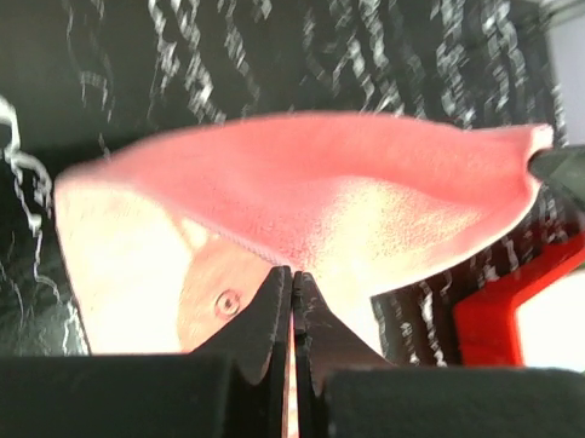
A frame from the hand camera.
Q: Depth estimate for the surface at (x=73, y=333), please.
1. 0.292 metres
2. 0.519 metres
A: 1
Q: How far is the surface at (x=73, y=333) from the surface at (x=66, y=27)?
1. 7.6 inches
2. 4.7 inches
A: 1
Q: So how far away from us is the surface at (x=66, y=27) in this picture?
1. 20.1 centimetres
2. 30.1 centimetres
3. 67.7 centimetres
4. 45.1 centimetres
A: 2
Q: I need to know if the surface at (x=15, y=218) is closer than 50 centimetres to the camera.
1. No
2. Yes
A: 2
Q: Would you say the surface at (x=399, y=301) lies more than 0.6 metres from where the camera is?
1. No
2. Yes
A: 1
